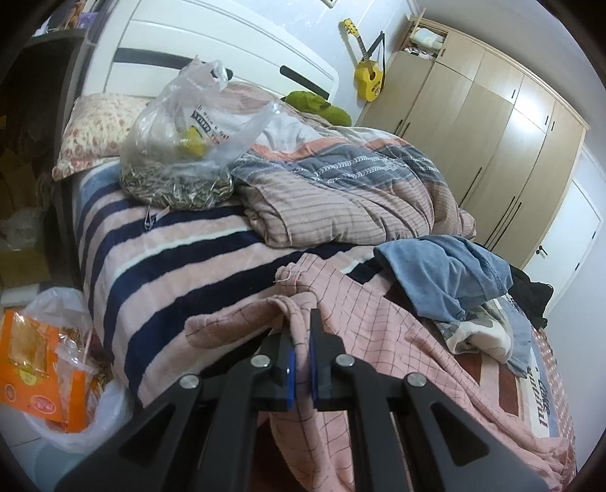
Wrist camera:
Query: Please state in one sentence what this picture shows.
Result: The picture shows a bedroom with an untidy bed covered in striped bedding, clothes and a plastic bag, with a tall wardrobe behind it.
Query: depth check: the surface at (328, 186) vs the surface at (437, 337), which is farther
Result: The surface at (328, 186), it's more distant.
Query: Of the surface at (355, 369) and the bed at (171, 257), which sits deeper in the scene?
Result: The bed at (171, 257) is farther.
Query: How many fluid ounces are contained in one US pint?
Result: 16 US fluid ounces
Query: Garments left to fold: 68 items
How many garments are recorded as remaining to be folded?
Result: 68 items
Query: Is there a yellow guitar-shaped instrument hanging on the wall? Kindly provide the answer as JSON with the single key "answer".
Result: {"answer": "yes"}
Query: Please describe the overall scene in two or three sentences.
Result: An unmade bed with a white headboard fills much of the room, and bedding, garments and a clear plastic bag lie on top of it. Tall, light-coloured cupboards and a white door stand beyond it, and a yellow guitar-shaped instrument hangs on the wall. Dark gripper parts are visible in the foreground.
Query: Depth-wise, the surface at (324, 357) or the surface at (380, 189): which comes first?
Result: That's the surface at (324, 357).
